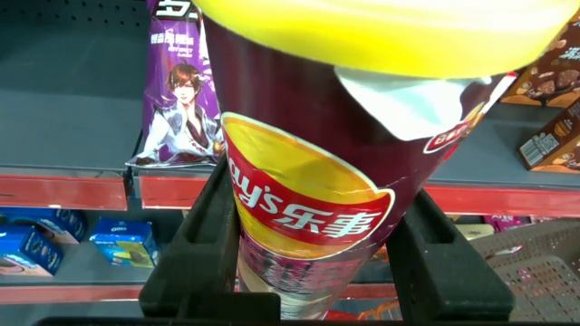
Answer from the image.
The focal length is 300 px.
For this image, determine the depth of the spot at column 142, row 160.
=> 32.9 centimetres
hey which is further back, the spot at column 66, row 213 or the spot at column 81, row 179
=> the spot at column 66, row 213
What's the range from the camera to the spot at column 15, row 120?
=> 36.1 centimetres
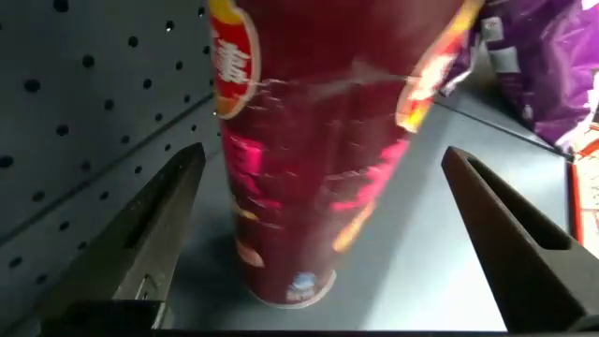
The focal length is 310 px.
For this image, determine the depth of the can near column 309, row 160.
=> 8.9 centimetres
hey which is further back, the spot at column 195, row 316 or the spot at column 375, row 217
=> the spot at column 375, row 217
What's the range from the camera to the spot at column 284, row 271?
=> 14.4 centimetres
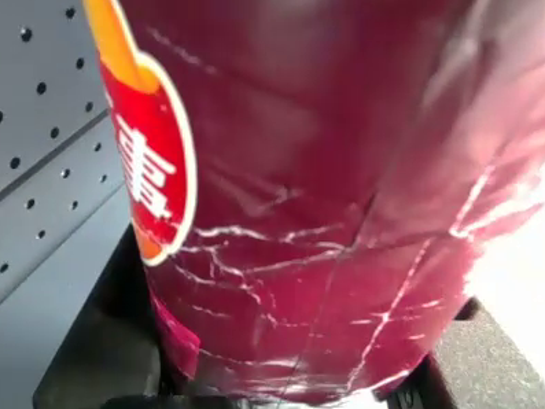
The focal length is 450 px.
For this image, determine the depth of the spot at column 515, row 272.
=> 27.6 centimetres
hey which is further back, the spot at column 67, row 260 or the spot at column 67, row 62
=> the spot at column 67, row 260
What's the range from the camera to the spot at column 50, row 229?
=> 21.9 centimetres
